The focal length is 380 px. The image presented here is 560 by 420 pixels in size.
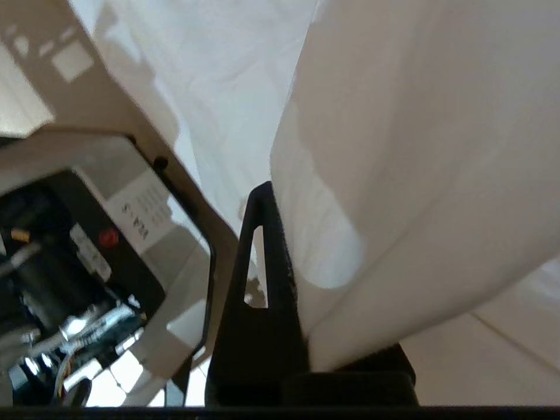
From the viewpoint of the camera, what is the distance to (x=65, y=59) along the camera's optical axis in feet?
3.14

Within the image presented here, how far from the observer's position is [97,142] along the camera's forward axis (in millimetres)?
657

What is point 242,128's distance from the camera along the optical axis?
11.20 inches

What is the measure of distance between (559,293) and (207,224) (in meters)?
0.51

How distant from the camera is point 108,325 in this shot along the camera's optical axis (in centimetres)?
65.9

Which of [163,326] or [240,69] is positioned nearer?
[240,69]

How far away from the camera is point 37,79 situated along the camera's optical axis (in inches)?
37.63

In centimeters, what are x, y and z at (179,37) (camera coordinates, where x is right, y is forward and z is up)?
(-7.9, 29.1, 13.5)

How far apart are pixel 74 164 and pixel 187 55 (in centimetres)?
46.7

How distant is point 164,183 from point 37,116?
1.856 ft

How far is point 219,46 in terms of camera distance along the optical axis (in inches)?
11.05

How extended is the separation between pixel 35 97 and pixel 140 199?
1.897 ft

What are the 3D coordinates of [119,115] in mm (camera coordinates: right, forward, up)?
(-417, 951, 246)

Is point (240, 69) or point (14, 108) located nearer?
point (240, 69)

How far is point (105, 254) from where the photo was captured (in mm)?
640

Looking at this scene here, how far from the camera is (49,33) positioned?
960 millimetres

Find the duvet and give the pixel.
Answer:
(410, 175)

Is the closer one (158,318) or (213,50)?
(213,50)
